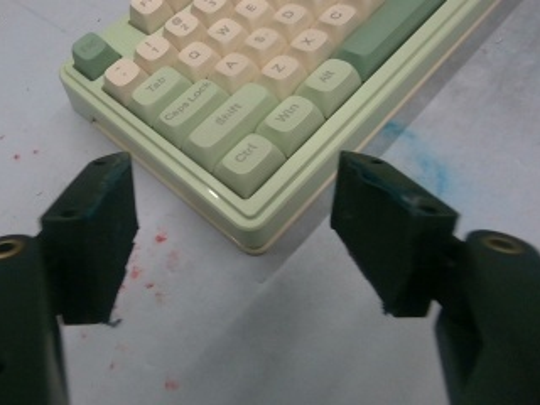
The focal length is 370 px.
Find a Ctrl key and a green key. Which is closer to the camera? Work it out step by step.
Ctrl key: pixel (253, 159), depth ~ 13.3 cm
Green key: pixel (95, 54), depth ~ 17.4 cm
Comparison: 13.3 < 17.4
Closer: Ctrl key
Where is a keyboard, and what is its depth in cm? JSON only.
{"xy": [232, 88], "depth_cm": 15.5}
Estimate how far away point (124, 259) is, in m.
0.09
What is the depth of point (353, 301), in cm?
12.9
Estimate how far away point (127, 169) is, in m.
0.10
